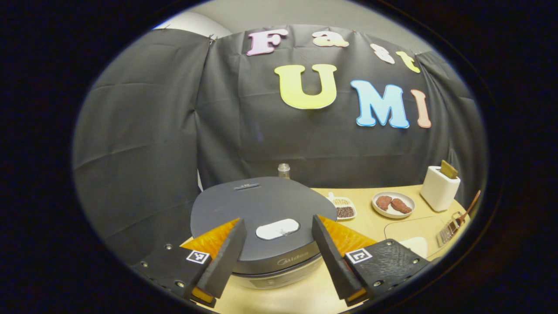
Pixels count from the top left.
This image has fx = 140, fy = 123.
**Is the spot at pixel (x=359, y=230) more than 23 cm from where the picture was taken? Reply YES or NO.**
YES

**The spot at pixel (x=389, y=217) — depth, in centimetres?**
32.1 cm

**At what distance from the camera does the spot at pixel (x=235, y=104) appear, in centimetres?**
72.6 cm

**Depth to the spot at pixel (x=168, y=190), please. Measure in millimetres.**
586 mm

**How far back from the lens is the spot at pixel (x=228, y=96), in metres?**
0.728 m

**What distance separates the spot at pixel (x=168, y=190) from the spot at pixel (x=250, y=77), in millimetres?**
888 mm

